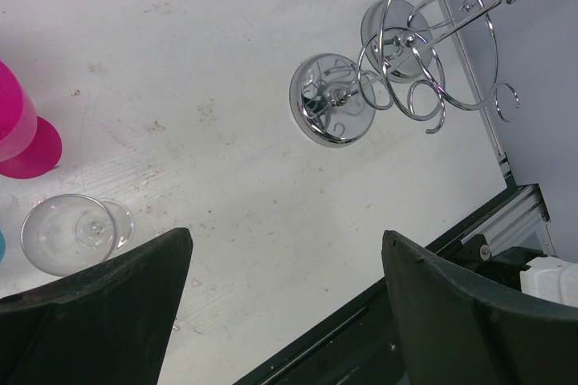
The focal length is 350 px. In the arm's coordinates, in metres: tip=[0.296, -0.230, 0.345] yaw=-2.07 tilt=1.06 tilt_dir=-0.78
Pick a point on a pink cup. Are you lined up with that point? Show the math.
Pink cup: at (10, 139)
Spot straight below the gripper: (183, 233)
Gap right in the image ~ -0.147 m
Gap up in the image ~ 0.068 m
Image right, in the arm's axes = (cos(yaw), sin(yaw)) = (cos(-2.07), sin(-2.07)) = (-0.479, -0.878)
Image up, in the arm's axes = (-sin(yaw), cos(yaw)) = (0.878, -0.479)
Move = gap right * image right + gap up * image up = -0.147 * (-0.479, -0.878) + 0.068 * (0.878, -0.479) = (0.130, 0.096) m
Target = tip + move = (0.296, -0.230) + (0.130, 0.096) = (0.426, -0.134) m
Length of the move = sqrt(0.130**2 + 0.096**2) = 0.162 m
Lined up (within 0.02 m)? 0.162 >= 0.02, so no
